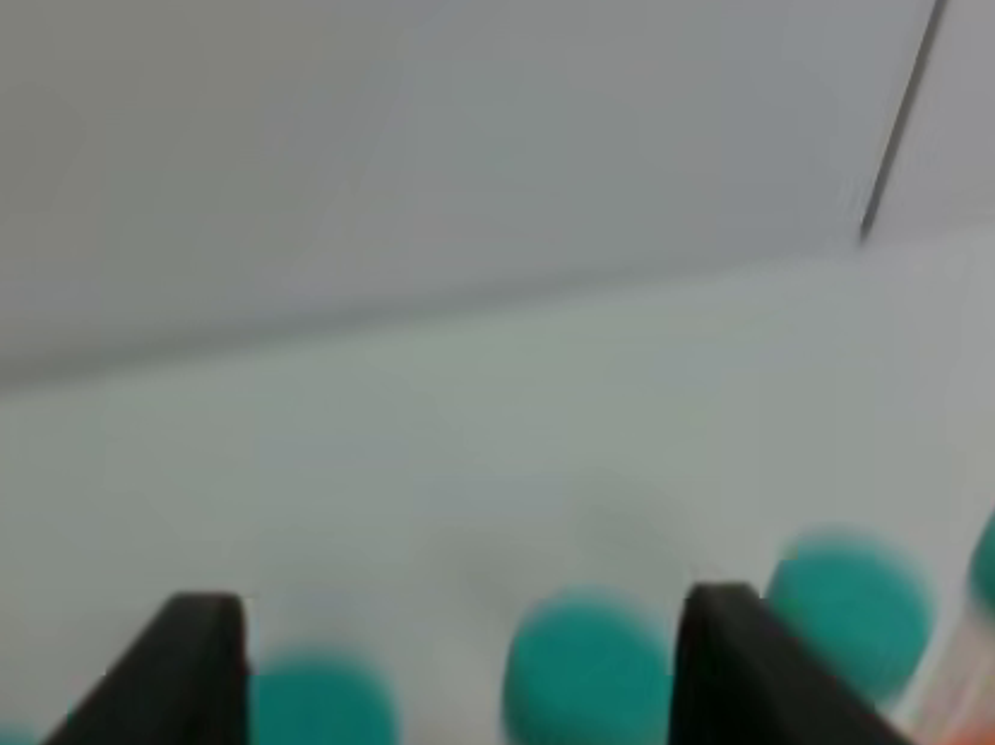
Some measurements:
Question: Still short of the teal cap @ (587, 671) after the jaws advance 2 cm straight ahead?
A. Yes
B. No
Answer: A.

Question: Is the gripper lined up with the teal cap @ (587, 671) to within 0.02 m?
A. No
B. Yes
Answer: A.

